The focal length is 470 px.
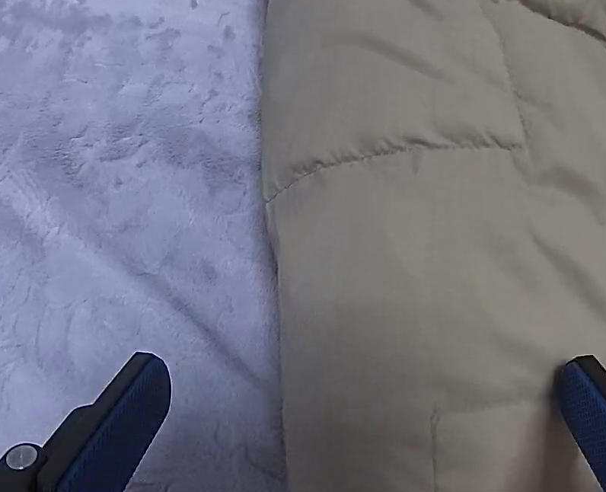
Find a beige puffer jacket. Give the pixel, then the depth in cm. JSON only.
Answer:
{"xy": [495, 197], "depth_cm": 12.0}

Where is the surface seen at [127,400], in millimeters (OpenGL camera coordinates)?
(-38, -33, -91)

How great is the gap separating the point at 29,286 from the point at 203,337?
0.266 ft

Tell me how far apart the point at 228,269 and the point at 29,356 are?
97mm

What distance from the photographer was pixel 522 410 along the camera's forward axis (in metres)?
0.107

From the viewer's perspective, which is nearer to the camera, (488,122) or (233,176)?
(488,122)

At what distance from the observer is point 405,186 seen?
0.126 metres

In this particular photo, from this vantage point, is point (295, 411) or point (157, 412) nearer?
point (157, 412)

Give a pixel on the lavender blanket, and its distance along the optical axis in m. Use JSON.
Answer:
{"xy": [16, 161], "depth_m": 0.186}

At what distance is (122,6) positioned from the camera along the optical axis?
209 mm

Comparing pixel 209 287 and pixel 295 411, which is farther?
pixel 209 287

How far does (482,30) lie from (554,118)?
0.038 m

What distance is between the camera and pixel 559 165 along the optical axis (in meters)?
0.121

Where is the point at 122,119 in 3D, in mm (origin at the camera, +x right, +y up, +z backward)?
(-83, 56, -198)

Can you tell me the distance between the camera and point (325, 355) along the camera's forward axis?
0.129m

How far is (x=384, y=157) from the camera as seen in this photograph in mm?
130

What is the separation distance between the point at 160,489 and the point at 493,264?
6.20 inches

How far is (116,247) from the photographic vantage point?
0.188m

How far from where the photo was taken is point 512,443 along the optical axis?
10.6 centimetres
